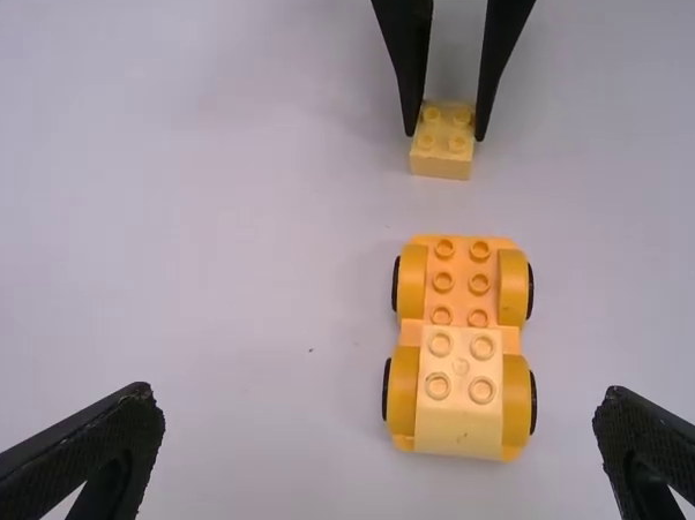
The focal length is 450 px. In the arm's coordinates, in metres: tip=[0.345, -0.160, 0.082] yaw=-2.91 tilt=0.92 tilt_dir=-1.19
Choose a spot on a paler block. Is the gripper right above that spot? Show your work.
Paler block: at (460, 387)
Going straight down, the gripper lands at: (417, 432)
Error right in the image ~ 0.017 m
Error up in the image ~ 0.016 m
Image right, in the arm's axes = (cos(yaw), sin(yaw)) = (cos(-2.91), sin(-2.91)) = (-0.973, -0.230)
Image up, in the arm's axes = (-sin(yaw), cos(yaw)) = (0.230, -0.973)
Move = error right * image right + error up * image up = 0.017 * (-0.973, -0.230) + 0.016 * (0.230, -0.973) = (-0.013, -0.019) m
Goal = tip + move = (0.345, -0.160) + (-0.013, -0.019) = (0.332, -0.179) m
Distance to move = sqrt((-0.013)**2 + (-0.019)**2) = 0.023 m
Lined up (within 0.02 m)? 0.023 >= 0.02, so no
